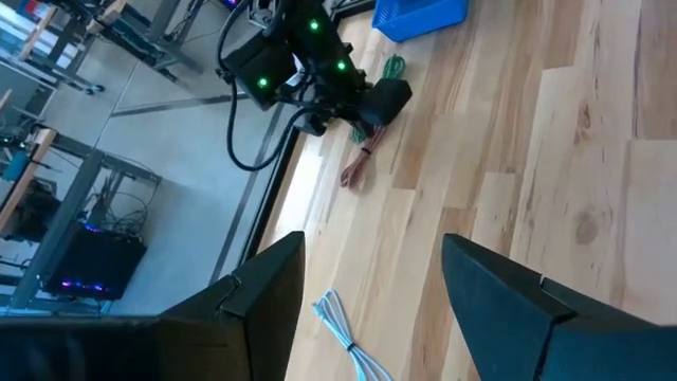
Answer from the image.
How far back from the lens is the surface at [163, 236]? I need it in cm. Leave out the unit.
276
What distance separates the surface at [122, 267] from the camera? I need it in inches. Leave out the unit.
108
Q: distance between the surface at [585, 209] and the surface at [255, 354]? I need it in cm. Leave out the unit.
39
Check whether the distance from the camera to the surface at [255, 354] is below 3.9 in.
yes
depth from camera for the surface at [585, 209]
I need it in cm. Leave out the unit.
35
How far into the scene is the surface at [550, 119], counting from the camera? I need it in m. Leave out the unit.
0.41
